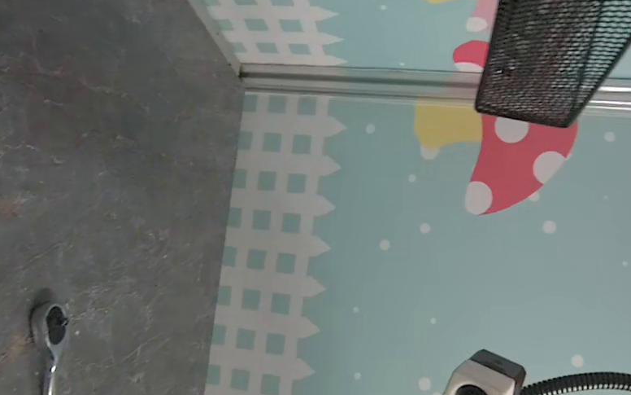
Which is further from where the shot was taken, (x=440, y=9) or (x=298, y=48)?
(x=298, y=48)

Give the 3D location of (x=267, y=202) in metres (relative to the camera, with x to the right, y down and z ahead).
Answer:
(-0.079, 0.013, 0.882)

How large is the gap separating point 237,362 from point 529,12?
2.065 ft

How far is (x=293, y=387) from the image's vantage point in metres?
0.809

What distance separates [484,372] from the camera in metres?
0.330

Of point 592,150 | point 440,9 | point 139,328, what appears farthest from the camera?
point 592,150

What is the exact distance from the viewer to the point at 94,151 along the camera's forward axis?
1.600 feet

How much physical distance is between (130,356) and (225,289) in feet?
0.997

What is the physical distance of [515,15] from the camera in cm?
38.3

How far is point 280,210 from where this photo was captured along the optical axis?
0.876 meters

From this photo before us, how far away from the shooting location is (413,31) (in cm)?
76.3

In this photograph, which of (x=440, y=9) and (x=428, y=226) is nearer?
(x=440, y=9)

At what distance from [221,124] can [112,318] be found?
339mm

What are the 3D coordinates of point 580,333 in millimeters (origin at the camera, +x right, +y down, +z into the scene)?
(370, 183, 764)

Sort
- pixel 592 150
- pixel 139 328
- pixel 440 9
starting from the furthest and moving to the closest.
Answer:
1. pixel 592 150
2. pixel 440 9
3. pixel 139 328

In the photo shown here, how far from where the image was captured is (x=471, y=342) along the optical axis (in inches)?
30.85

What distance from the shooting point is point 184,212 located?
26.74 inches

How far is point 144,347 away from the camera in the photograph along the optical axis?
23.34 inches

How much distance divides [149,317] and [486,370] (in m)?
0.401

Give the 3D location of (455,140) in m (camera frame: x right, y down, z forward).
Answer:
(0.209, -0.072, 0.857)

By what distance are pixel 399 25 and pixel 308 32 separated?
0.126 metres

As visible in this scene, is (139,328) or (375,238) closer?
(139,328)

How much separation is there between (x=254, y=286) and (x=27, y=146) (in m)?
0.494
